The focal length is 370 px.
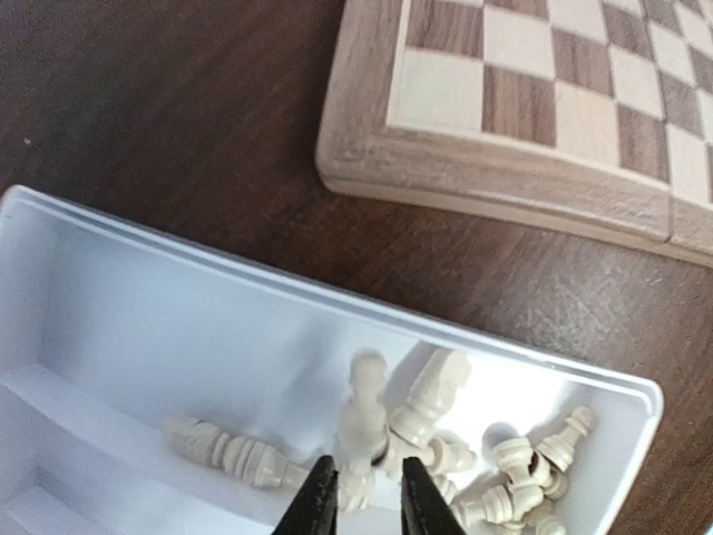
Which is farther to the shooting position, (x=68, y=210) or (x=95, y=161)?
(x=95, y=161)

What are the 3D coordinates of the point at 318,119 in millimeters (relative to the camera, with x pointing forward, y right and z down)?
(144, -20, -65)

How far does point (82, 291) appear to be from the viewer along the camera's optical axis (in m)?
0.139

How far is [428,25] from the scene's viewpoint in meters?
0.120

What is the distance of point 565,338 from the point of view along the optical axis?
14.3cm

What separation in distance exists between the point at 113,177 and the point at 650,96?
24.7cm

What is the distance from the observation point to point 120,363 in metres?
0.139

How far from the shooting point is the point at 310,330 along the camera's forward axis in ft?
0.458

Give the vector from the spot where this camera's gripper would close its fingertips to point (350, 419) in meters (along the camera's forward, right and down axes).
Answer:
(0.040, -0.007, 0.000)

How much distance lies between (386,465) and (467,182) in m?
0.106

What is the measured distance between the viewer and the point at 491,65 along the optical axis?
12.0cm

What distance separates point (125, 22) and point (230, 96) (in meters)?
0.097

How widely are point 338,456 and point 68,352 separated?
5.36 inches

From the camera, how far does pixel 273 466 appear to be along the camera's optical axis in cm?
12.6

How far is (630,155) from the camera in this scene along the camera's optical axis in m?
0.119

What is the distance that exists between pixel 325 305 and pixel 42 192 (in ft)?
0.565

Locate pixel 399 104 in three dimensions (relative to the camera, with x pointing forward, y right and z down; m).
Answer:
(0.120, 0.011, -0.060)

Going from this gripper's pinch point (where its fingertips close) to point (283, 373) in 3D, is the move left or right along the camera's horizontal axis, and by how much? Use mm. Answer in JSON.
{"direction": "left", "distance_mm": 33}

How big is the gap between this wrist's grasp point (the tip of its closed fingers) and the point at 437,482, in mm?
51

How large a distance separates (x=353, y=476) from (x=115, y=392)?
0.112 m

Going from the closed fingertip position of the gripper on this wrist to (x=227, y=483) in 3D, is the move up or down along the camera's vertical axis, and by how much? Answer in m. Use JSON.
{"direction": "down", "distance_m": 0.025}

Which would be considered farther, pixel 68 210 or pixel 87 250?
pixel 87 250

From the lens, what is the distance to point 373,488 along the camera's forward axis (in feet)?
0.436

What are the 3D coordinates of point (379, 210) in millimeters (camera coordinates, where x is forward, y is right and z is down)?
(144, 5, -26)
